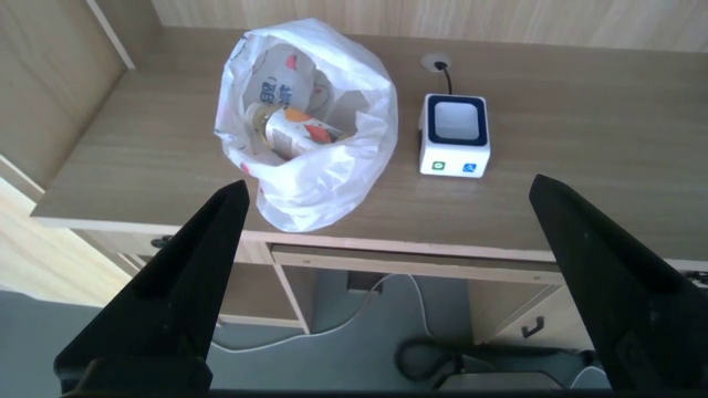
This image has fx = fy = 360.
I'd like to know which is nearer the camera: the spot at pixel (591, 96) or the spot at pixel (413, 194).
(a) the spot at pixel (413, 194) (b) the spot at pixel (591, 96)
a
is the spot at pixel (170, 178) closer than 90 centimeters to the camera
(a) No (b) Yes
b
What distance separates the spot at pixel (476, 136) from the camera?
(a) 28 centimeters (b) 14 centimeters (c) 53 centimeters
c
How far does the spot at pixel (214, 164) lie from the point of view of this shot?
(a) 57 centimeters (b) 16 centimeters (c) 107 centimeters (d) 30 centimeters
a
